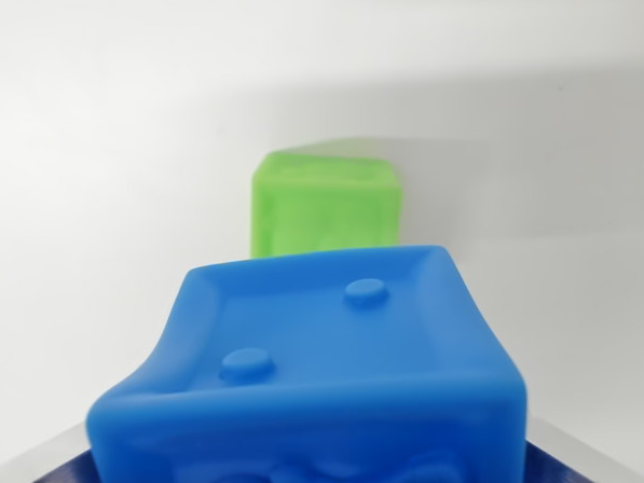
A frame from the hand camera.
What's the depth to the point at (547,259)? Roughly is fine. In camera coordinates, the point at (547,259) has a depth of 10 inches.
Please compute the straight-line distance between the point at (287,251) and the point at (427,9). Roughly is fine. The point at (287,251) and the point at (427,9) are 5 inches apart.
Less than 5 inches from the camera: is that where the point at (574,358) is? (Y/N) N
